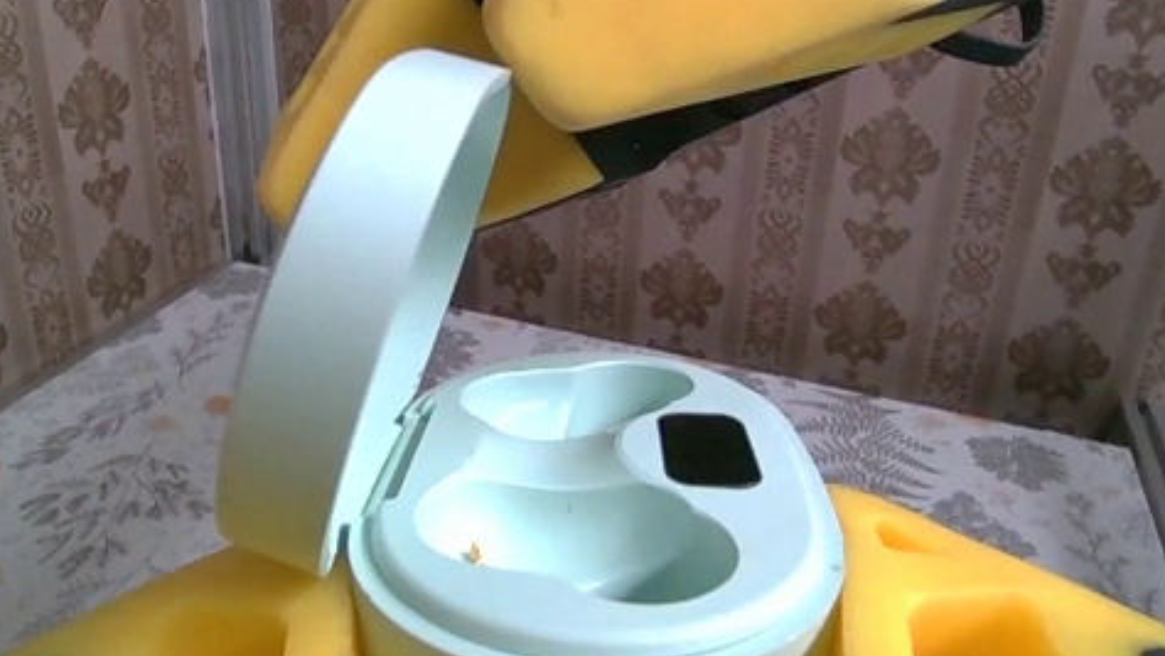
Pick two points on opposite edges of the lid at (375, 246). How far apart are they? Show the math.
Real size ≈ 4.1 cm
Edges: (263, 552), (446, 54)
Apparent size = √((446 − 263)² + (552 − 54)²) = 531 px
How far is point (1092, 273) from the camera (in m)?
0.66
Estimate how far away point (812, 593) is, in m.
0.07
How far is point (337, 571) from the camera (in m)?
0.07
